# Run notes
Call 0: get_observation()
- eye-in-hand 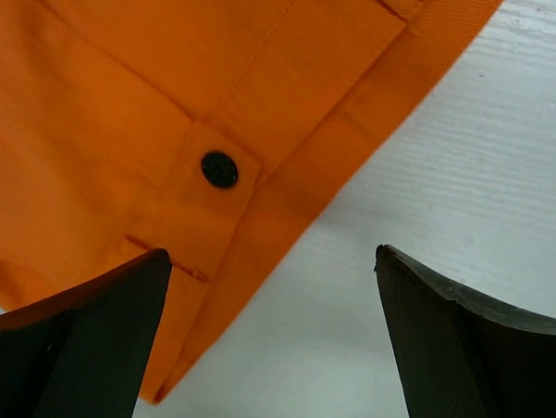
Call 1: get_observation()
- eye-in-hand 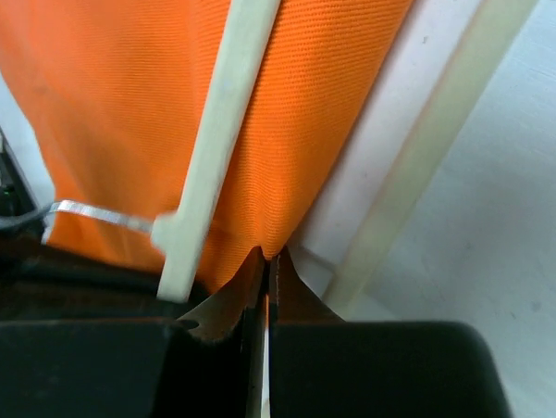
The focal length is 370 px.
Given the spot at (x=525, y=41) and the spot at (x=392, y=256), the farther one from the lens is the spot at (x=392, y=256).
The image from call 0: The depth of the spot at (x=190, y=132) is 18.2 cm.
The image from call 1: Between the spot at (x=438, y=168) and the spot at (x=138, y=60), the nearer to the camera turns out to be the spot at (x=438, y=168).
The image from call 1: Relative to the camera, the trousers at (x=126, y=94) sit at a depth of 17.4 cm.
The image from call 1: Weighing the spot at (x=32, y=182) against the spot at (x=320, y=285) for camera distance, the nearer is the spot at (x=320, y=285).
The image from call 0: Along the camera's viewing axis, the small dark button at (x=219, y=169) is 18.4 cm out.
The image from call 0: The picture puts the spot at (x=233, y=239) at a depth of 20.1 cm.
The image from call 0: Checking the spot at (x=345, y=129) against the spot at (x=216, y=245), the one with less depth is the spot at (x=345, y=129).
